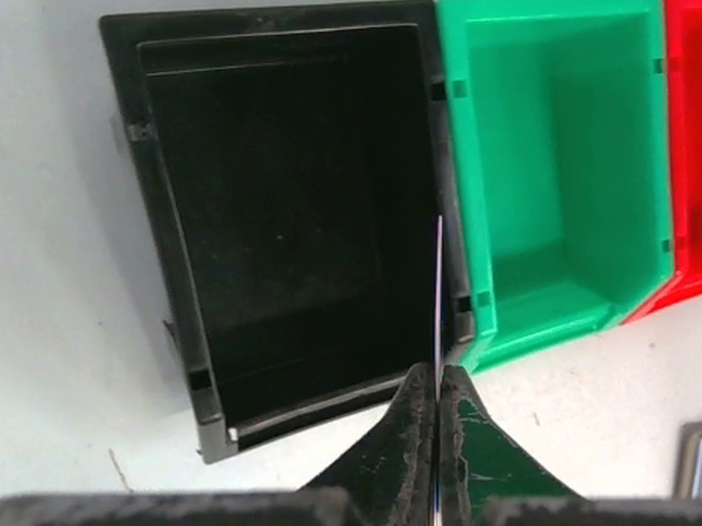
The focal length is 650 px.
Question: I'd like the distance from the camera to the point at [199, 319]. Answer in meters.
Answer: 0.237 m from the camera.

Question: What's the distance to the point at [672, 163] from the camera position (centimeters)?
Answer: Maybe 30.5 cm.

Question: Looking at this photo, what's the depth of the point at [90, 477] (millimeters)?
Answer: 310 mm.

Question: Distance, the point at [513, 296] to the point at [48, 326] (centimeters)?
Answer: Straight line: 23.6 cm.

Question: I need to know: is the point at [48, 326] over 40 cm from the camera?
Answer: No.

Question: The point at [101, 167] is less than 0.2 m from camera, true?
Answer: No.

